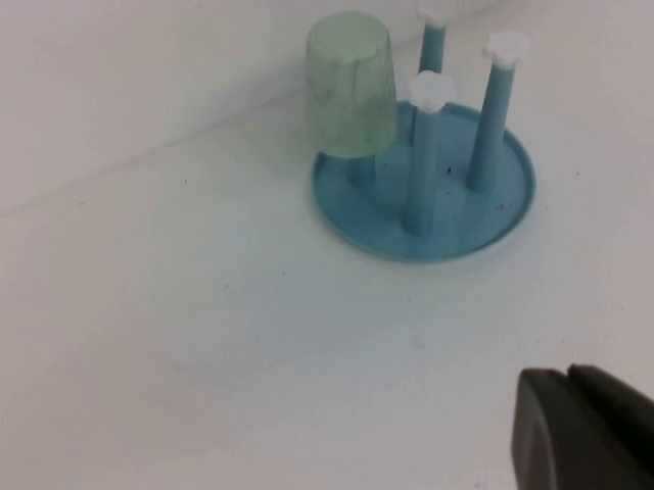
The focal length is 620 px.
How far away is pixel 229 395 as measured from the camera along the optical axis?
0.454m

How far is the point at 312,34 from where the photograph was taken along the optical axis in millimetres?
451

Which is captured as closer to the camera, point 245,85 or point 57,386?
point 57,386

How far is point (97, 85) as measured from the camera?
0.537 metres

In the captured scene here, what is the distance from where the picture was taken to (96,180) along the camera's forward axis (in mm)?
595

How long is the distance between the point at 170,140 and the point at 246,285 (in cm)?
19.5

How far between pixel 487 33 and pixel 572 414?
0.674 meters

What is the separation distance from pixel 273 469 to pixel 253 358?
8.5cm

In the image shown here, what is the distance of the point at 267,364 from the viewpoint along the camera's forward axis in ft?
1.533

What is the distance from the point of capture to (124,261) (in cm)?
53.5

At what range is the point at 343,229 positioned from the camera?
530 millimetres

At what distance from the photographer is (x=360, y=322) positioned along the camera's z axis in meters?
0.484

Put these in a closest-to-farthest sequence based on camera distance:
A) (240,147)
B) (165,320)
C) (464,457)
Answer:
(464,457) < (165,320) < (240,147)

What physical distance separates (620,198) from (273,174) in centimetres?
30.8

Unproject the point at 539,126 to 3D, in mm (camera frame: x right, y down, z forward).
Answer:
(200, -120, 598)

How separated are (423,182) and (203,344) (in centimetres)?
21.1

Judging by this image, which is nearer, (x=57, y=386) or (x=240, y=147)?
(x=57, y=386)

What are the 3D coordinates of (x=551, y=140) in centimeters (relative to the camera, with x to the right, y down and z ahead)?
(20.7, -10.4, 58.5)

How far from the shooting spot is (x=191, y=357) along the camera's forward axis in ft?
1.558

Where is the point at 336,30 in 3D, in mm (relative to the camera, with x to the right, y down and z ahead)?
(5, -159, 449)

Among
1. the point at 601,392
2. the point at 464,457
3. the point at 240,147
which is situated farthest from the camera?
the point at 240,147

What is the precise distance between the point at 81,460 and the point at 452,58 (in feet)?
1.720
